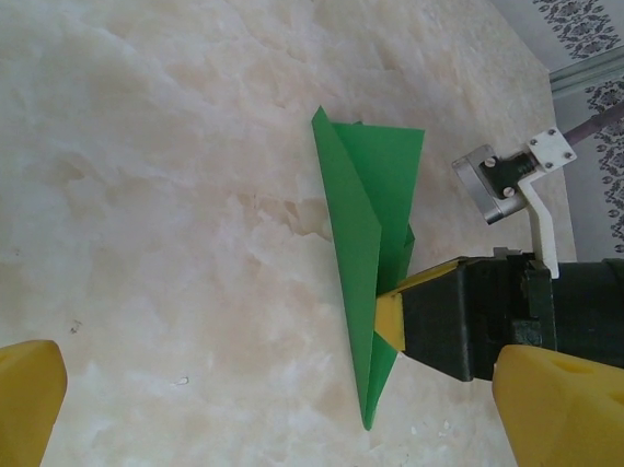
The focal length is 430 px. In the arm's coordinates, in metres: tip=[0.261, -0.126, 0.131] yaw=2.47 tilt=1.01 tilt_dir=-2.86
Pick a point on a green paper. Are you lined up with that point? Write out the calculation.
Green paper: pixel (368, 163)
Going straight down, the gripper lands at: (82, 353)
Offset right in the image ≈ 0.159 m
Offset up in the image ≈ 0.121 m
Image right, in the arm's axes = (cos(yaw), sin(yaw)) = (cos(2.47), sin(2.47)) = (-0.783, 0.622)
Image up, in the arm's axes = (-sin(yaw), cos(yaw)) = (-0.622, -0.783)
Move = offset right * image right + offset up * image up = 0.159 * (-0.783, 0.622) + 0.121 * (-0.622, -0.783) = (-0.200, 0.004) m
Target = tip + move = (0.261, -0.126) + (-0.200, 0.004) = (0.061, -0.122) m
Distance to move = sqrt((-0.200)^2 + 0.004^2) = 0.200 m
Lined up (within 0.02 m)? 0.200 >= 0.02, so no
